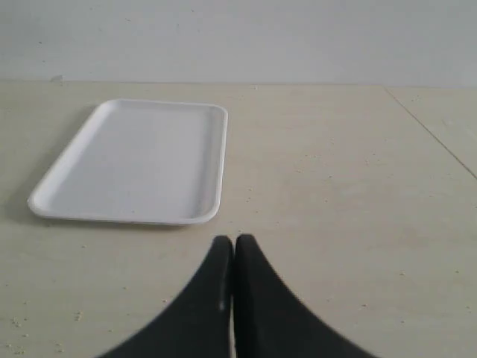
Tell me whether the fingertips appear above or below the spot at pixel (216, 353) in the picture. Above
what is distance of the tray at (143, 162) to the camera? 45.9 cm
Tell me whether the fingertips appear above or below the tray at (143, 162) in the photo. Below
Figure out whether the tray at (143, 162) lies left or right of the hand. Left
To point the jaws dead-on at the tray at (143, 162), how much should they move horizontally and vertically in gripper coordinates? 11.2 cm left; 8.8 cm down
